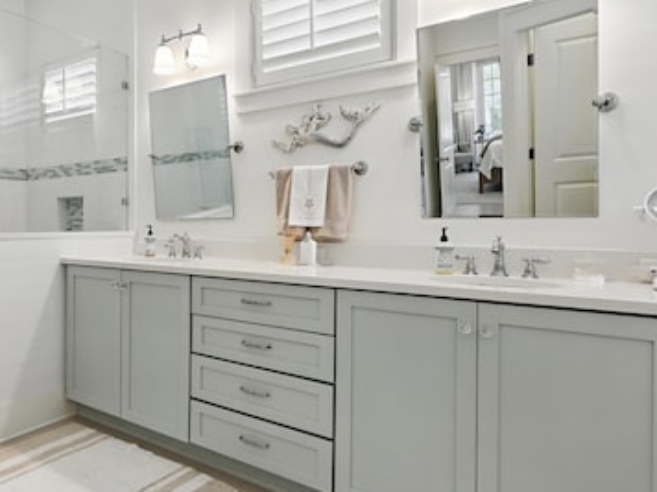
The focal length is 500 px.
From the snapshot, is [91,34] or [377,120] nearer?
[377,120]

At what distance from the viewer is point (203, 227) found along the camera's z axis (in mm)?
2664

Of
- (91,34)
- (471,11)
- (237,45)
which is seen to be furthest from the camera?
(91,34)

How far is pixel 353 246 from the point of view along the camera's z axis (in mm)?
2270

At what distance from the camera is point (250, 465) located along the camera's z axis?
1978mm

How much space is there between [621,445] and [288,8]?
2105mm

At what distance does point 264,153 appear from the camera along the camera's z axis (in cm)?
249

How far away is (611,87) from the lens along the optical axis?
1873mm

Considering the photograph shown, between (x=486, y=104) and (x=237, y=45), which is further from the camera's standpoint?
(x=237, y=45)

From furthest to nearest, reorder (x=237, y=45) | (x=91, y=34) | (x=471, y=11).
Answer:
(x=91, y=34) > (x=237, y=45) > (x=471, y=11)

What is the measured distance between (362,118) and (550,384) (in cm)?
127

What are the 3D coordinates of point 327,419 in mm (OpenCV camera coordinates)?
(-20, 590, 1773)

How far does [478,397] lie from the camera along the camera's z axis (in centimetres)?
155

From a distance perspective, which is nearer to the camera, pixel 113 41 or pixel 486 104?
pixel 486 104

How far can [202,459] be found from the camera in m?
2.14

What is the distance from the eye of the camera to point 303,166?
7.68 ft

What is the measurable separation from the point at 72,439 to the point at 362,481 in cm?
143

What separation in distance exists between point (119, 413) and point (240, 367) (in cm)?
80

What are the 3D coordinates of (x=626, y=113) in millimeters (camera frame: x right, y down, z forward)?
(950, -443, 1858)

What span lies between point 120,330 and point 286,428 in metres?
0.95

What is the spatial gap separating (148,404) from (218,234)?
36.1 inches

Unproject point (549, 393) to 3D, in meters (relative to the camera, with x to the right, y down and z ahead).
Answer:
(0.56, 0.38, 1.47)

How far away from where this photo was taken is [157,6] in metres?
2.78
